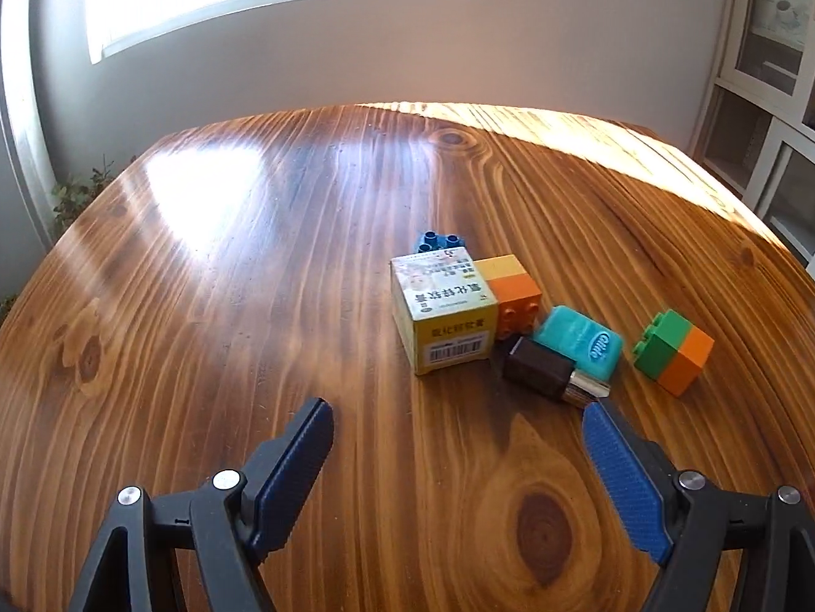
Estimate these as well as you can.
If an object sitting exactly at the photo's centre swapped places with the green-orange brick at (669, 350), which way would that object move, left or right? right
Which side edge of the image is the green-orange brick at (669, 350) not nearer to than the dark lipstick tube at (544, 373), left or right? left
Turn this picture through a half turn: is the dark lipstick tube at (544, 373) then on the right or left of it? left
